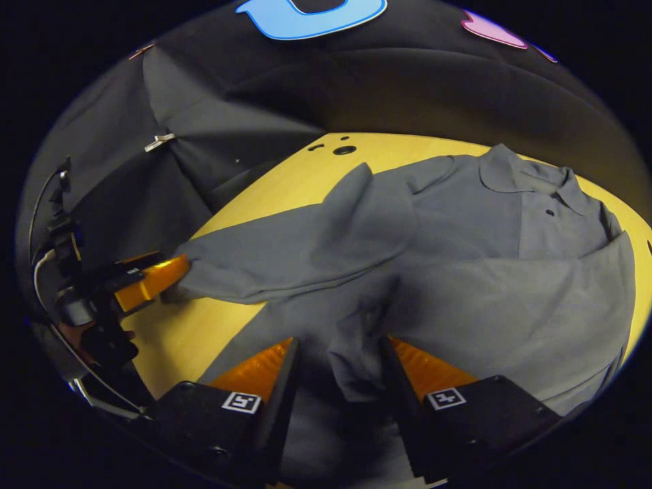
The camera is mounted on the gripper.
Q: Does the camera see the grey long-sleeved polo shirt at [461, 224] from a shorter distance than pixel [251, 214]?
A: Yes
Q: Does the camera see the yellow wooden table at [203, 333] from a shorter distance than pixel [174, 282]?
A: Yes
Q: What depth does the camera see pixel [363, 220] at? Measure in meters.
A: 0.255 m
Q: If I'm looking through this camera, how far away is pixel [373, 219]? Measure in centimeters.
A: 25.1 cm
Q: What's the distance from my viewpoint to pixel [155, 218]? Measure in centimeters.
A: 63.4 cm
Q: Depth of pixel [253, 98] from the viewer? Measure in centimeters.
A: 47.0 cm
